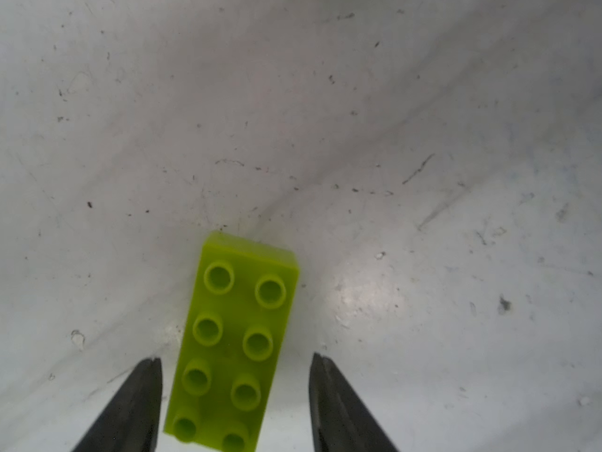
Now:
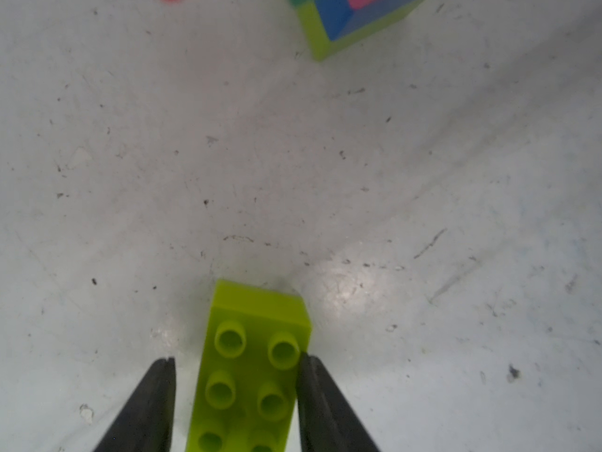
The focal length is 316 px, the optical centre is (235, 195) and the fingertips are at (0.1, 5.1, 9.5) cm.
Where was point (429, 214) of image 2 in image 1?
[418, 139]
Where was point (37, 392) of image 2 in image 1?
[31, 317]
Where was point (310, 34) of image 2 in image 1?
out of view
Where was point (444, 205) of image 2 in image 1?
[432, 130]
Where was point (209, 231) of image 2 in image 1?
[201, 155]
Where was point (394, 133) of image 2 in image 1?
[382, 57]
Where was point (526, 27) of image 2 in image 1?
out of view
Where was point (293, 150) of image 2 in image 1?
[284, 75]
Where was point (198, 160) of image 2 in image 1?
[192, 85]
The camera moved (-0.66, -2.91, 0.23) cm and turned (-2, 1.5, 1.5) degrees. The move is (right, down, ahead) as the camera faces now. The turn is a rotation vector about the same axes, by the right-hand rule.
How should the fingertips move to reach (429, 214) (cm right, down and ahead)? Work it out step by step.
Match in image 1: (418, 139)
Lens distortion: small
Without the rotation = (418, 139) rotated by (2, -1.5, -1.5) degrees = (407, 124)
Disparity in y = 124 - 214 = -90 px
Pixels from centre = 124 - 195 = -71 px
Depth = (focal length * move down - pixels from centre * move ahead) / disparity = (316 * (-2.91) - (-71) * 0.23) / (-90) = (-919.56 - (-16.33)) / (-90) = -903.23 / (-90) = 10.0 cm
Right of the camera = (x - centre x) * depth / focal length = (429 - 235) * 10.0 / 316 = 6.1 cm
Down from the camera = (y - centre y) * depth / focal length = (214 - 195) * 10.0 / 316 = 0.6 cm
Offset = (right, down, depth) - fingertips = (6.1, 0.6, 10.0) - (0.1, 5.1, 9.5) = (6.0, -4.5, 0.5) cm
If I closed now, would that point be between the fingertips? no
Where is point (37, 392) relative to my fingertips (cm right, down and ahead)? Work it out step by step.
Match in image 1: (31, 317)
Lens distortion: small
Without the rotation = (31, 317) rotated by (2, -1.5, -1.5) degrees = (25, 312)
Disparity in y = 312 - 392 = -80 px
Pixels from centre = 312 - 195 = 117 px
Depth = (focal length * move down - pixels from centre * move ahead) / disparity = (316 * (-2.91) - 117 * 0.23) / (-80) = (-919.56 - 26.91) / (-80) = -946.47 / (-80) = 11.8 cm
Right of the camera ~ -7.4 cm
Down from the camera ~ 6.9 cm
Offset = (right, down, depth) - fingertips = (-7.4, 6.9, 11.8) - (0.1, 5.1, 9.5) = (-7.5, 1.8, 2.3) cm
If I closed now, would that point be between the fingertips? no
